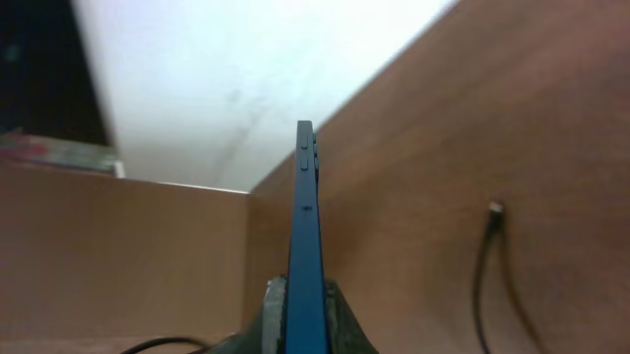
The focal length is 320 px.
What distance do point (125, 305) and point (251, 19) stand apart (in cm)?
77.3

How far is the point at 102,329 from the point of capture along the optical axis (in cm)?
76.5

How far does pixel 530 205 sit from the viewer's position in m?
0.250

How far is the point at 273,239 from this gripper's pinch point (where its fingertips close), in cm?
69.3

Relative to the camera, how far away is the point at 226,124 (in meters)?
0.616

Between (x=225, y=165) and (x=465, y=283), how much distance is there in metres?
0.647

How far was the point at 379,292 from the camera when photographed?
395mm

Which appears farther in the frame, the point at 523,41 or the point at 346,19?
the point at 346,19

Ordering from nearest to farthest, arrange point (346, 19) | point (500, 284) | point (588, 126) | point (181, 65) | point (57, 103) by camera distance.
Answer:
1. point (588, 126)
2. point (500, 284)
3. point (346, 19)
4. point (181, 65)
5. point (57, 103)

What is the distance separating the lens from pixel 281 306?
0.073m

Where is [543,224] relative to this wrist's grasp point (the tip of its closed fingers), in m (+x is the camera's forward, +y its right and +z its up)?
(0.144, 0.175, -0.002)

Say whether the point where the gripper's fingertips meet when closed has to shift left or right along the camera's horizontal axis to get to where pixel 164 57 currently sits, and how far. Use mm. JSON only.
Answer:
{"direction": "left", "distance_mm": 206}

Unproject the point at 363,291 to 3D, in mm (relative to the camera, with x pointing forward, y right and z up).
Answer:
(423, 68, -154)

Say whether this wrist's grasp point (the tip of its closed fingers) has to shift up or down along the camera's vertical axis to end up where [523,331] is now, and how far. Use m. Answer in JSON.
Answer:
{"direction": "down", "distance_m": 0.084}

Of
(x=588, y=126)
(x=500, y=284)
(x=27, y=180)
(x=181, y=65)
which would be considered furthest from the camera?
(x=27, y=180)

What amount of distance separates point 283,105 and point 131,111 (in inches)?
11.00

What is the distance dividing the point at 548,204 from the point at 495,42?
159mm

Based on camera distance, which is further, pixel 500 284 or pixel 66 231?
pixel 66 231

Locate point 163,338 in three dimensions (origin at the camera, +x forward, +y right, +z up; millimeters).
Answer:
(806, -377, -415)

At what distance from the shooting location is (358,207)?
0.465 metres

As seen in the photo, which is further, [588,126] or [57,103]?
[57,103]

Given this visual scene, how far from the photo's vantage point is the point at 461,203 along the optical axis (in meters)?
0.308

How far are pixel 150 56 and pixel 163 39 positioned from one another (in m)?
0.046

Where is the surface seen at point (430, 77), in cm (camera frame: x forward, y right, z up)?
(37.0, 13.8, 11.5)

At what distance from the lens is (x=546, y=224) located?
0.237 meters

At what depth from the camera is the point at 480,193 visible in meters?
0.290

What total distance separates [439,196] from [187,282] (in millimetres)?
767
